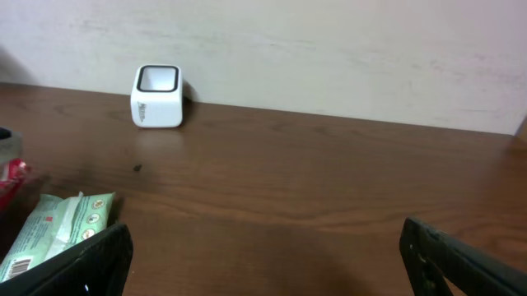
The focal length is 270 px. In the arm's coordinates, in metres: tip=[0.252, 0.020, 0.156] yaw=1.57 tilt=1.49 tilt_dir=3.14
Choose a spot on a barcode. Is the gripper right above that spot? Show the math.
Barcode: pixel (20, 265)
Going straight down, the gripper lands: below the image
Gap right in the image ≈ -0.200 m
Gap up in the image ≈ 0.082 m
Image right, in the arm's axes = (cos(yaw), sin(yaw)) = (cos(1.57), sin(1.57)) = (0.001, 1.000)
Image up, in the arm's axes = (-sin(yaw), cos(yaw)) = (-1.000, 0.001)
Move = gap right × image right + gap up × image up = -0.200 × (0.001, 1.000) + 0.082 × (-1.000, 0.001) = (-0.082, -0.200) m
Goal = tip + move = (0.252, 0.020) + (-0.082, -0.200) = (0.170, -0.180) m
Length of the move = √((-0.082)² + (-0.200)²) = 0.216 m
Lined up (within 0.02 m)? 0.216 ≥ 0.02, so no
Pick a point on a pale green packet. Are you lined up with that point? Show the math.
Pale green packet: pixel (64, 221)
Going straight down, the gripper lands: below the image
Gap right in the image ≈ -0.189 m
Gap up in the image ≈ 0.126 m
Image right, in the arm's axes = (cos(yaw), sin(yaw)) = (cos(1.57), sin(1.57)) = (0.001, 1.000)
Image up, in the arm's axes = (-sin(yaw), cos(yaw)) = (-1.000, 0.001)
Move = gap right × image right + gap up × image up = -0.189 × (0.001, 1.000) + 0.126 × (-1.000, 0.001) = (-0.126, -0.189) m
Goal = tip + move = (0.252, 0.020) + (-0.126, -0.189) = (0.126, -0.169) m
Length of the move = √((-0.126)² + (-0.189)²) = 0.227 m
Lined up (within 0.02 m)? 0.227 ≥ 0.02, so no
